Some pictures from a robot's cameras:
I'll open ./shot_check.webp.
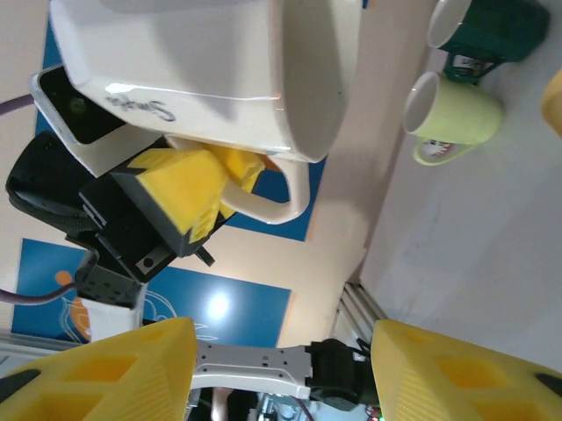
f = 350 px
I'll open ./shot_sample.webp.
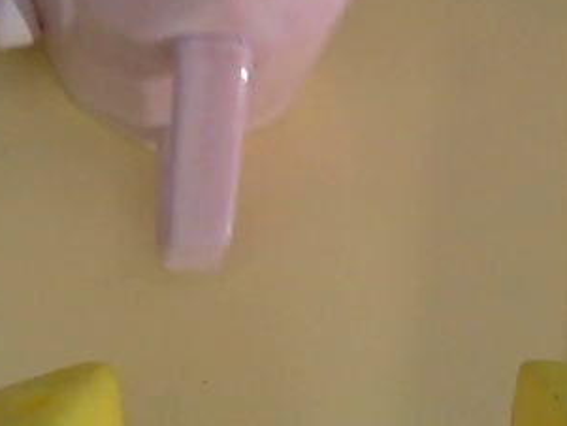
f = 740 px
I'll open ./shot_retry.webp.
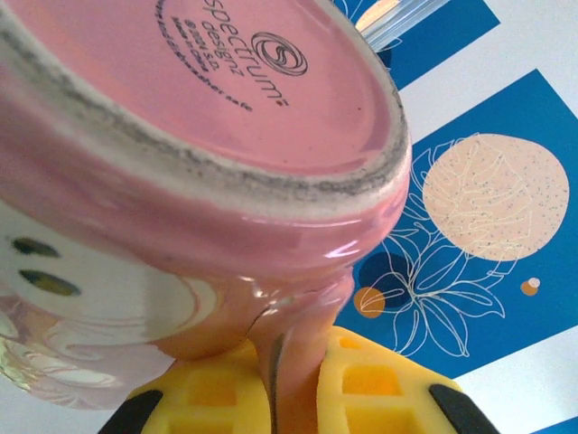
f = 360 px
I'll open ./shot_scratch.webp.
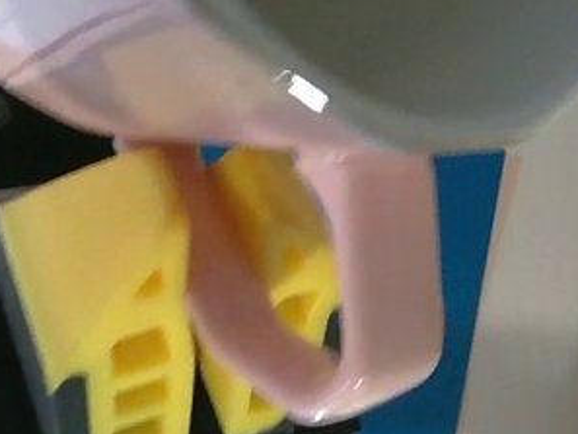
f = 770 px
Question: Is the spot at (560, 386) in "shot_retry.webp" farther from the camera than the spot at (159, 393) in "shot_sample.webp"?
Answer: Yep.

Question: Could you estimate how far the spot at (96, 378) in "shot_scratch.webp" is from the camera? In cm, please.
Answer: Around 12.9cm.

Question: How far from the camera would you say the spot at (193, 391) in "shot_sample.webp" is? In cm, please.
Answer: Around 21.5cm.

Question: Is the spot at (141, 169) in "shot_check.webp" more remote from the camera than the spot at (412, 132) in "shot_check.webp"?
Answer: Nope.

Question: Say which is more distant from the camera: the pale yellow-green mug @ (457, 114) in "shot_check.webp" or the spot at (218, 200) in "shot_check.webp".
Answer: The pale yellow-green mug @ (457, 114) in "shot_check.webp".

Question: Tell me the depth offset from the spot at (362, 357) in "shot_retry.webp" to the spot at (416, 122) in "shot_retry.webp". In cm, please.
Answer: Around 63.4cm.

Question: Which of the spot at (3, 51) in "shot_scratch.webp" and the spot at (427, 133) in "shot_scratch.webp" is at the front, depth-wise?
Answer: The spot at (427, 133) in "shot_scratch.webp".

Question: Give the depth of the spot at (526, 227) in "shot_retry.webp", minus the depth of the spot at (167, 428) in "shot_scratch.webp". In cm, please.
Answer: 48.4cm.

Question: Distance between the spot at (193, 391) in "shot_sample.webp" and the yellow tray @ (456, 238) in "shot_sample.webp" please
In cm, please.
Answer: Around 9.3cm.

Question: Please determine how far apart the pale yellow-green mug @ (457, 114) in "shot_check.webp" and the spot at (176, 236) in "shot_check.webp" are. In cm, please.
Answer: Around 39.3cm.

